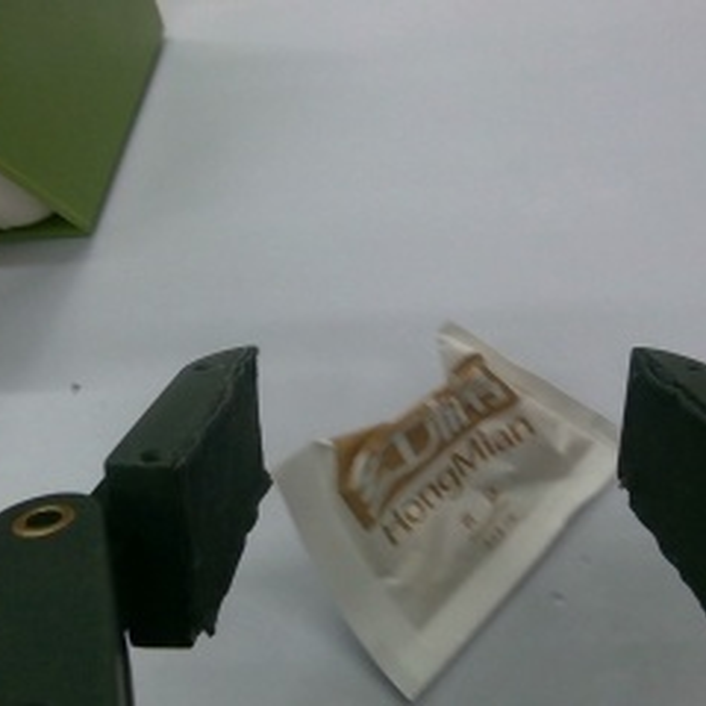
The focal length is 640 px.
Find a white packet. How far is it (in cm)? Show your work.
Position in the image: (430, 498)
Edges: (364, 429), (524, 573)
Size in the image = √((524 - 364)² + (573 - 429)²) = 215 px
Real size ≈ 4.4 cm
Depth = focal length · real size / size in the image = 640 · 4.4 / 215 = 13.1 cm
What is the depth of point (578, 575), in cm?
12.6
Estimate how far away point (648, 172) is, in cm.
19.1
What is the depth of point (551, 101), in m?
0.22
